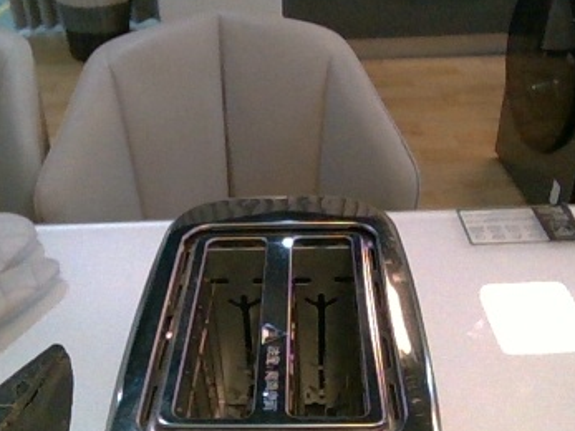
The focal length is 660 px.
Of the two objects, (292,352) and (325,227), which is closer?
(292,352)

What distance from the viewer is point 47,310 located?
0.655m

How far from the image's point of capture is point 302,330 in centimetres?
45.5

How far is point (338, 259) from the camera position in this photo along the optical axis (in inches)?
16.63

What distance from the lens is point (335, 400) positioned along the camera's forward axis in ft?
1.581

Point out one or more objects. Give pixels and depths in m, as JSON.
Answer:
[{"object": "small card", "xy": [521, 226], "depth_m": 0.766}, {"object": "toaster", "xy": [272, 373], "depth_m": 0.320}]

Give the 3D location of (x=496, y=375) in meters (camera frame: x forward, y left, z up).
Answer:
(0.577, -0.184, -0.141)

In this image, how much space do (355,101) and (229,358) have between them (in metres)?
0.522

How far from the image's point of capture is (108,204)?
883 mm

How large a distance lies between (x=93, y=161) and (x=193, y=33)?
22.7 cm

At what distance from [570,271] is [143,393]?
53.4 centimetres

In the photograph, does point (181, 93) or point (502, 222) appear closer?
point (502, 222)

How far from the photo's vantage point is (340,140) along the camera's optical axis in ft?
2.970

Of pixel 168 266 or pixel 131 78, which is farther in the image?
pixel 131 78

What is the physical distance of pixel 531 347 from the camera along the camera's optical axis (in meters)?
0.606

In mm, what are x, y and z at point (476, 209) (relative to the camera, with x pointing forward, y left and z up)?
(795, -228, 7)

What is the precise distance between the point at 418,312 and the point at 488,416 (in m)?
0.228

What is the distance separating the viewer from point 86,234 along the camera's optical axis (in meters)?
0.774
